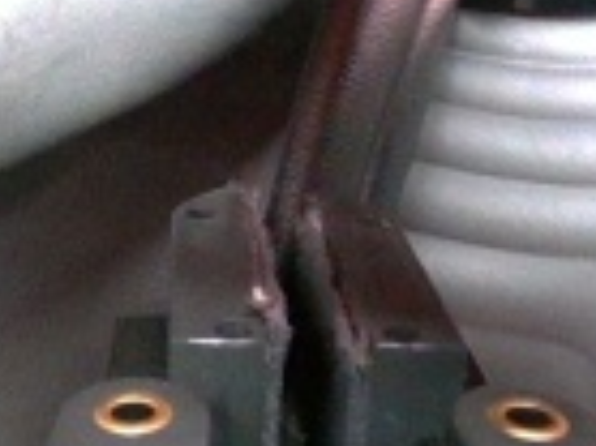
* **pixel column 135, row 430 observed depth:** 6.7 centimeters
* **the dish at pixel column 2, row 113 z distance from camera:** 15.5 centimeters
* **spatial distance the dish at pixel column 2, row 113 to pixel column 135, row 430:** 10.2 centimeters
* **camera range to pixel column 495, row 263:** 17.3 centimeters
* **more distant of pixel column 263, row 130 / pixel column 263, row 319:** pixel column 263, row 130
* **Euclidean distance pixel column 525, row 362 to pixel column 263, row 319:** 8.9 centimeters
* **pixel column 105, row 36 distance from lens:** 16.8 centimeters
